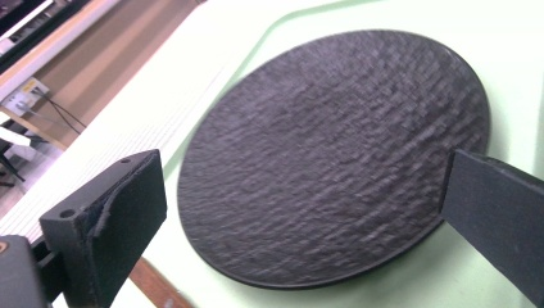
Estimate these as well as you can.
Q: Please estimate how far the spot at 213,249 lies from the spot at 517,258. Answer in centimetres. Just the number.
A: 14.0
Q: Is the separation between the spot at 13,212 and the camera under 90 cm?
A: yes
Q: quick q: the spot at 27,28 under 370 cm from the cam?
A: yes
